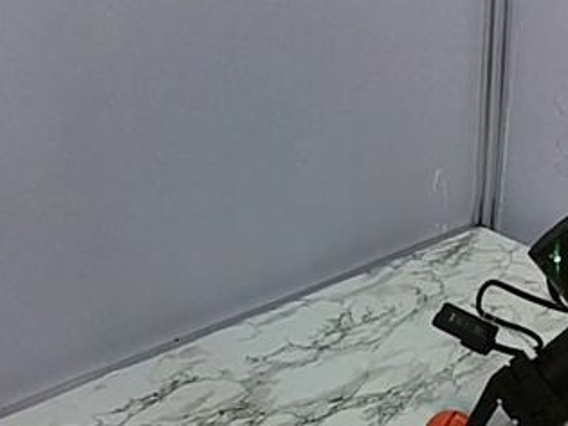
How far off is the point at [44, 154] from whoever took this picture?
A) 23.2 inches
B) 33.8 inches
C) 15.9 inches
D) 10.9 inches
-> A
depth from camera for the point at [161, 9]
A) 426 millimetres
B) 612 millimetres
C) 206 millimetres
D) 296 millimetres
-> B
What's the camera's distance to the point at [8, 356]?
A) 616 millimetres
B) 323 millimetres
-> A
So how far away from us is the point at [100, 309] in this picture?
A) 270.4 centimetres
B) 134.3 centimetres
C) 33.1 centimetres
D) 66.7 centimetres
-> D
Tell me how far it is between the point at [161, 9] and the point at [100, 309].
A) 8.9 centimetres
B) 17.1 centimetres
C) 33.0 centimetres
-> C
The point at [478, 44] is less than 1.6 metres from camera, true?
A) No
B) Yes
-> B
